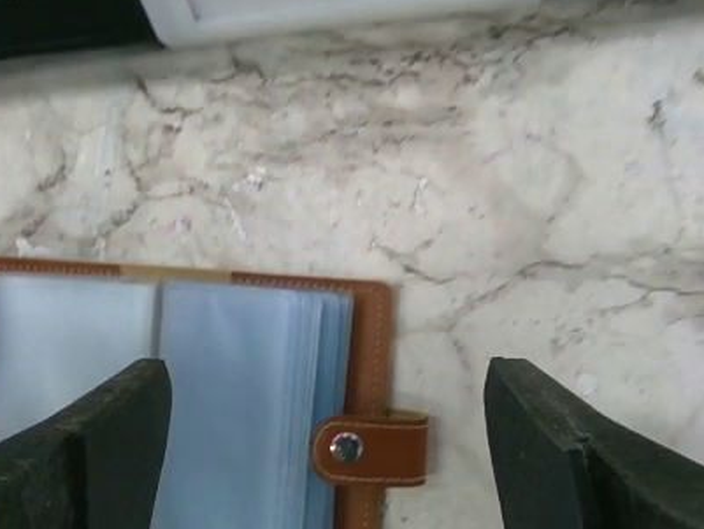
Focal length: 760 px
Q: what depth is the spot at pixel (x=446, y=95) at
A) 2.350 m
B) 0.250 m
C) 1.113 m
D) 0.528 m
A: B
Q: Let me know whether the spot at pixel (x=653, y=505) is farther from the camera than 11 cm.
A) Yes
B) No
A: B
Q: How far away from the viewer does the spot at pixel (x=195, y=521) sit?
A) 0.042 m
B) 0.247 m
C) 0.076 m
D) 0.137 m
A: B
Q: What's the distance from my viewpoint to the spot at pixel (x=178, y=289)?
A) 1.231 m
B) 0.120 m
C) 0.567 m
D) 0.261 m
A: D
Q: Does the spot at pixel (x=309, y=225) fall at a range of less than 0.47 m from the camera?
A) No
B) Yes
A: B
